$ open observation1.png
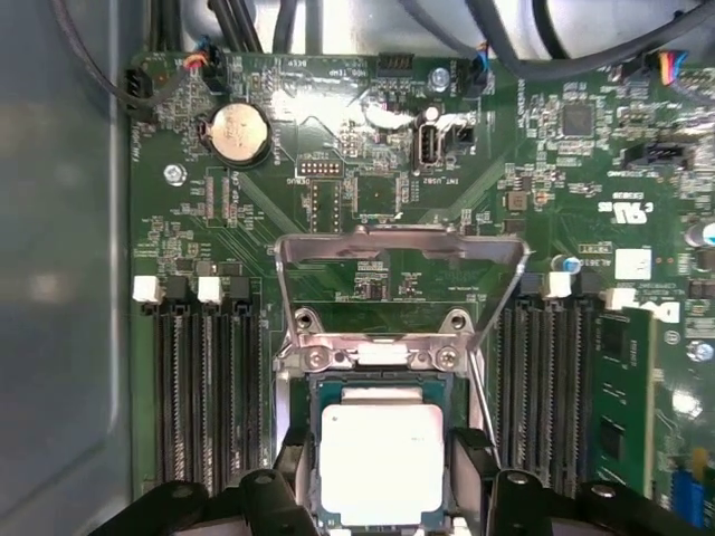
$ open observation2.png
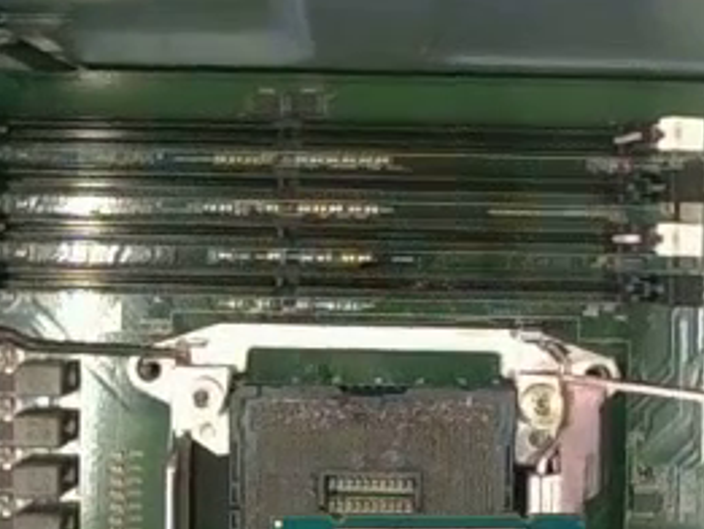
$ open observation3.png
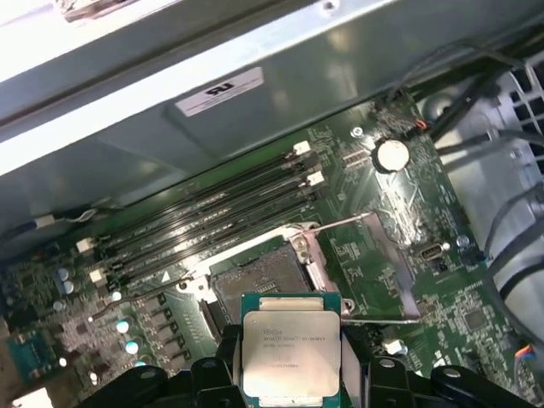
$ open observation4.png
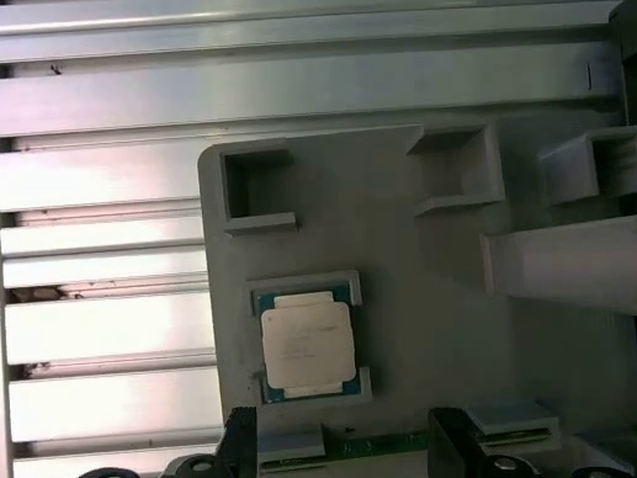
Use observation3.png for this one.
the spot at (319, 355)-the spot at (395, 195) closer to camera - The spot at (319, 355).
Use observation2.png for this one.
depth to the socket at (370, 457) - 225 millimeters.
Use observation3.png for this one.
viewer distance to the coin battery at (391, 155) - 221 millimeters.
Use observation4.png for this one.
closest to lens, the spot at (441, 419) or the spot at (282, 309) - The spot at (441, 419).
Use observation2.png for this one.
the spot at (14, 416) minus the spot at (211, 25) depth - 33 millimeters.
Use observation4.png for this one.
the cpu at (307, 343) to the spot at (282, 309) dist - 20 millimeters.
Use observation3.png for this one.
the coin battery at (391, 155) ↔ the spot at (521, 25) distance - 108 millimeters.
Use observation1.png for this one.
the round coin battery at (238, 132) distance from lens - 154 millimeters.
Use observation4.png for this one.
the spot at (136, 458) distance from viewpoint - 249 millimeters.
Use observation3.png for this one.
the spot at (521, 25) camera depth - 207 millimeters.
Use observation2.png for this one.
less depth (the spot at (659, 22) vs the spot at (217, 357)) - The spot at (659, 22).
